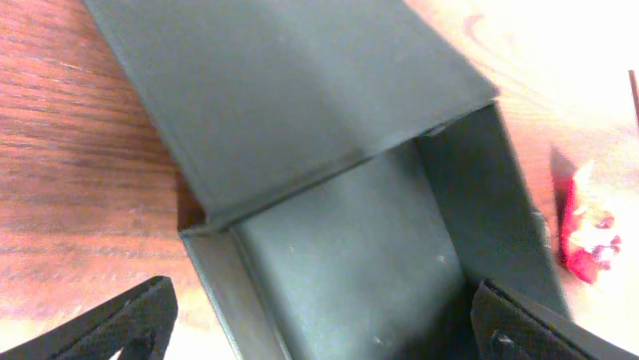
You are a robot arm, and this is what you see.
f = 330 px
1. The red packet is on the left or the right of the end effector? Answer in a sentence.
The answer is right.
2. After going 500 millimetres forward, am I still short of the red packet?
No.
